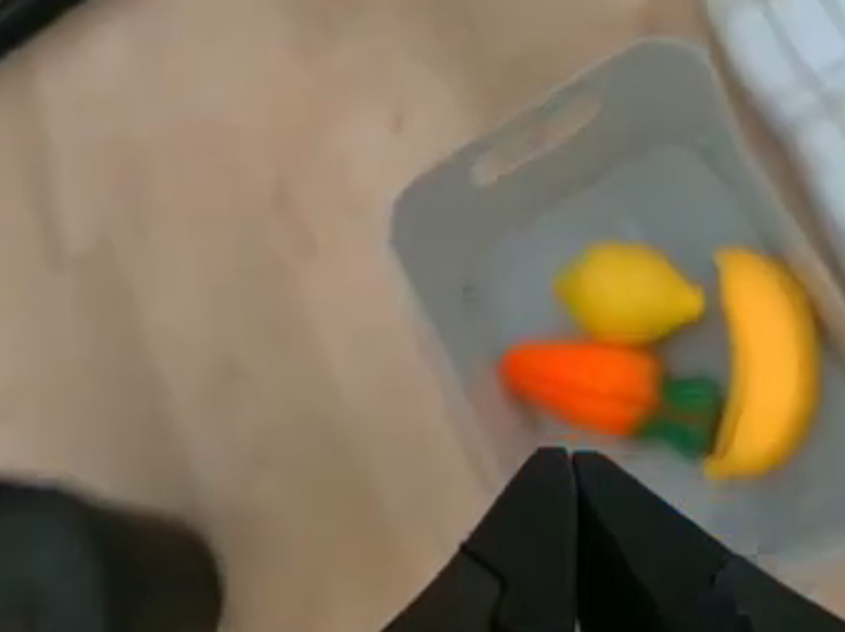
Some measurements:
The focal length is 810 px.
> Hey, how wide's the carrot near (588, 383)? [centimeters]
3.5 cm
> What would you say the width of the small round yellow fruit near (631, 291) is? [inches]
Maybe 1.8 in.
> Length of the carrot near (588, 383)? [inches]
I make the carrot near (588, 383) about 2.7 in.
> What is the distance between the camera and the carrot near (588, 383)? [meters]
Its depth is about 0.328 m.
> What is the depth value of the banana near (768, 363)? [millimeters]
The depth is 310 mm.
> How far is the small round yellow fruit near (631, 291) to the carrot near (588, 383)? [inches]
About 1.6 in apart.
